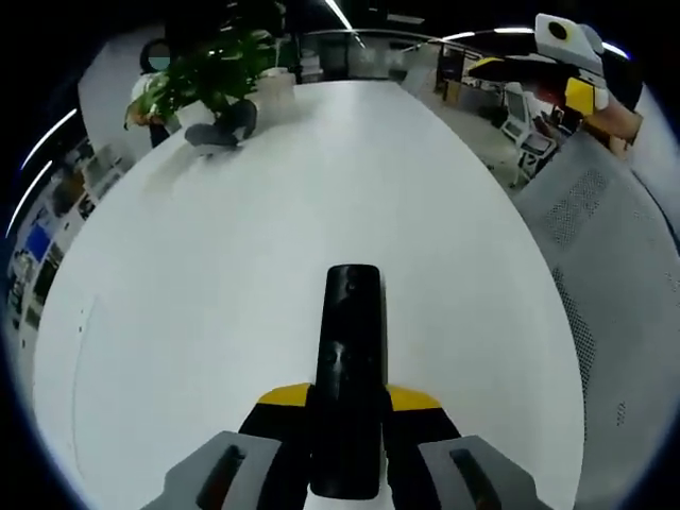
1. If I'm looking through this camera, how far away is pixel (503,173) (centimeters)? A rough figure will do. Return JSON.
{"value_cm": 169}
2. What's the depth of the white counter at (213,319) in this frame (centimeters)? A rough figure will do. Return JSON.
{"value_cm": 15}
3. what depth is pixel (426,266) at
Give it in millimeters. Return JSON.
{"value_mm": 177}
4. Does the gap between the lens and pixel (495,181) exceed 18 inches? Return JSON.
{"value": false}
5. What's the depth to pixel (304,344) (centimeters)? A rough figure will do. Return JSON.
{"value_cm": 14}
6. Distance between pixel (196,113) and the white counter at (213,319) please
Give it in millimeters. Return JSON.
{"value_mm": 474}
